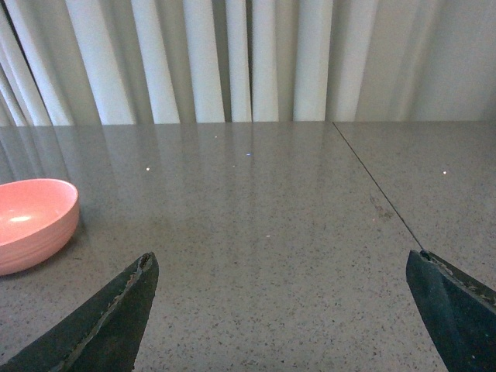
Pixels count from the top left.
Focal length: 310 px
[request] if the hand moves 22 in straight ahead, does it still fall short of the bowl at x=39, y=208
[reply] No
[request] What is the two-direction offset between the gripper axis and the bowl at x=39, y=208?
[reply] 10.6 in left, then 5.6 in down
